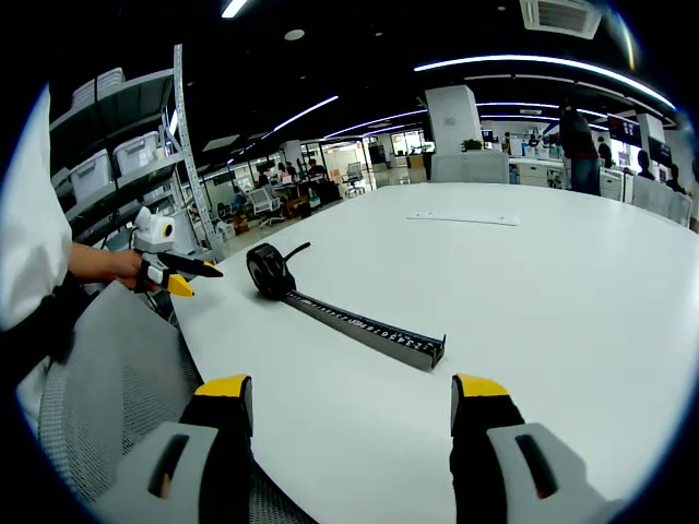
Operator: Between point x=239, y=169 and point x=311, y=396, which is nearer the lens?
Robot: point x=311, y=396
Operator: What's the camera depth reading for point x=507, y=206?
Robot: roughly 54.2 centimeters
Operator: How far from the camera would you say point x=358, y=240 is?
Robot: roughly 52.3 centimeters
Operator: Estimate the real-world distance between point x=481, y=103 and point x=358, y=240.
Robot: roughly 615.2 centimeters
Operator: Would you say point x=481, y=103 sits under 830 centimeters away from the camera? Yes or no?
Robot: yes
